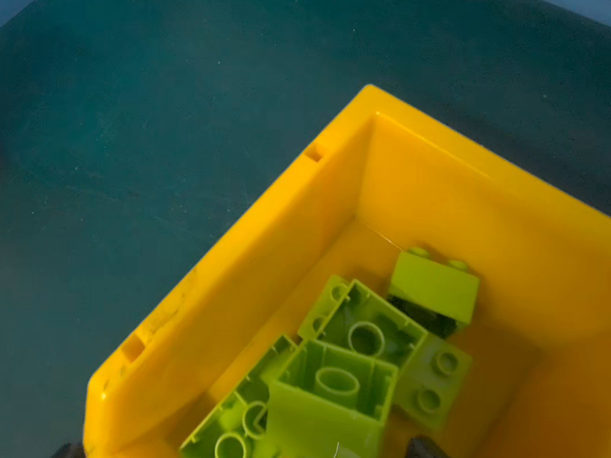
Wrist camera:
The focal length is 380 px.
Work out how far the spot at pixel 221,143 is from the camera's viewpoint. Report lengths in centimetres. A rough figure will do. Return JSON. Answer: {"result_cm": 25}
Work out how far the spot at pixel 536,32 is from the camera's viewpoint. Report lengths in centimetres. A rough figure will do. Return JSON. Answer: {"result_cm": 29}
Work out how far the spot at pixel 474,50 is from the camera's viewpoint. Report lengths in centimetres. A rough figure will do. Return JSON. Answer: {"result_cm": 29}
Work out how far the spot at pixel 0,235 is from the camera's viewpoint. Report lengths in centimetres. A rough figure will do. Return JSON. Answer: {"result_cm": 22}
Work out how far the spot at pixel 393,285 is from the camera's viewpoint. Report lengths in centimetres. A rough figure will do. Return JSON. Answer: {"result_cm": 18}
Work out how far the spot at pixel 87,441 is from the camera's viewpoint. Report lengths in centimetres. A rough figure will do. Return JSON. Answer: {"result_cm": 12}
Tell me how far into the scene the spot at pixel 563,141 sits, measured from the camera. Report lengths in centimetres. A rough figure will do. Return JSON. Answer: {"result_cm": 25}
